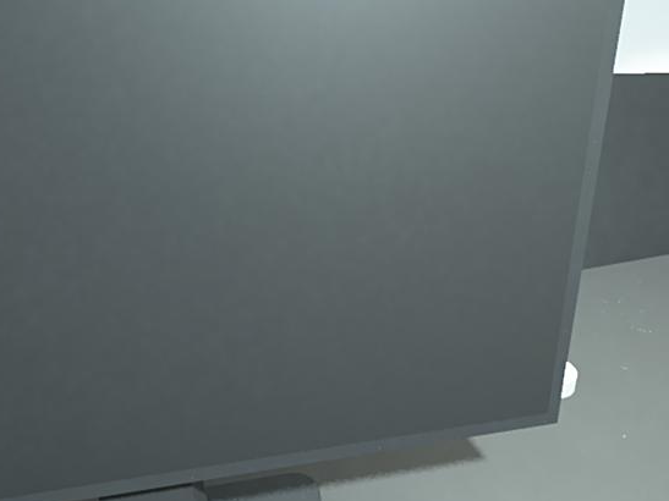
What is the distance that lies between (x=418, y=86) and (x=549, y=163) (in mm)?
84

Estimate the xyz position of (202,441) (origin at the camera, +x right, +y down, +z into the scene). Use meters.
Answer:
(-0.077, 0.113, 0.257)

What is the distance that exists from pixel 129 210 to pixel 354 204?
10.8 centimetres

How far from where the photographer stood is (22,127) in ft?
0.64

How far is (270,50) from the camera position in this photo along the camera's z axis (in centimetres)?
19.8

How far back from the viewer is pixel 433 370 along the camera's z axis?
0.863 feet

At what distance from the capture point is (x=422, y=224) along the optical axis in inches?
9.15

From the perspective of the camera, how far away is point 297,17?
0.639 ft

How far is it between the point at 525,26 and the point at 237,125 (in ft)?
0.47

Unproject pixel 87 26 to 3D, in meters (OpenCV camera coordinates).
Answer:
(-0.101, -0.092, 0.186)

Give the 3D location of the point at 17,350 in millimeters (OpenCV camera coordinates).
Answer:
(-158, 50, 225)

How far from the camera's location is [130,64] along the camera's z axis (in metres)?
0.19

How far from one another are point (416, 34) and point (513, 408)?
23.4cm

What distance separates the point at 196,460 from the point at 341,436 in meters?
0.09

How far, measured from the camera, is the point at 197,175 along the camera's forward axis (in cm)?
21.0

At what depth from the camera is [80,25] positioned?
0.610ft

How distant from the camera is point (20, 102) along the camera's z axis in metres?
0.19
